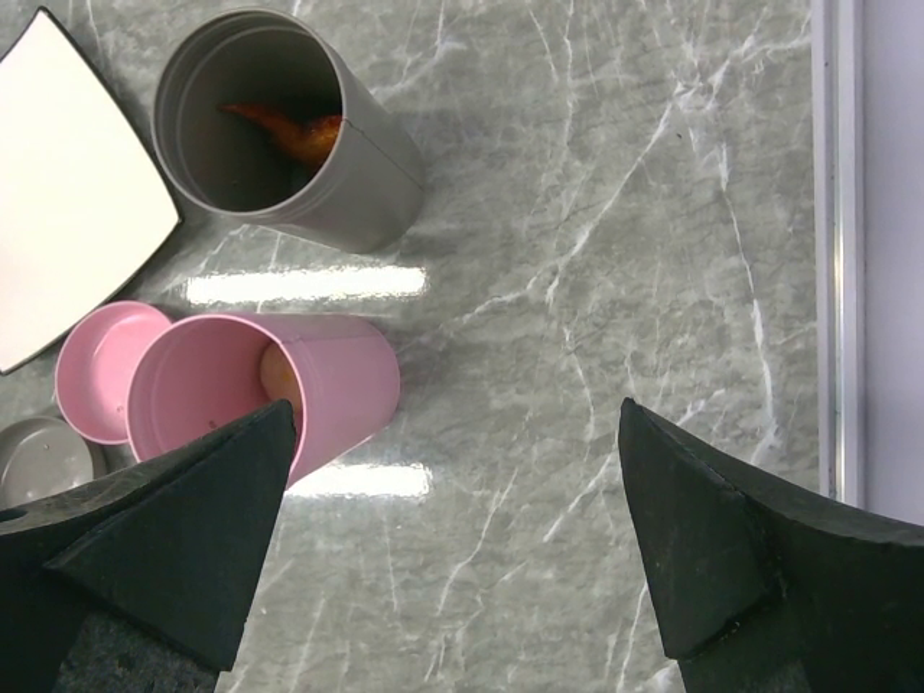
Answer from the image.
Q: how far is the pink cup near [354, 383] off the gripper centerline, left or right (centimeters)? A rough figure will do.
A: 7 centimeters left, more or less.
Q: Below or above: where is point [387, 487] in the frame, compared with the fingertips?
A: Point [387, 487] appears below the fingertips in the frame.
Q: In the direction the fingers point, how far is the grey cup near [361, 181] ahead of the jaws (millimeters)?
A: 186 millimeters forward.
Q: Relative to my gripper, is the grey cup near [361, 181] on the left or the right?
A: I'd say left.
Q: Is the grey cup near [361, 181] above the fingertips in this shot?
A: Yes.
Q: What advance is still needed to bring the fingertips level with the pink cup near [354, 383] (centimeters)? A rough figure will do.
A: Approximately 12 centimeters.
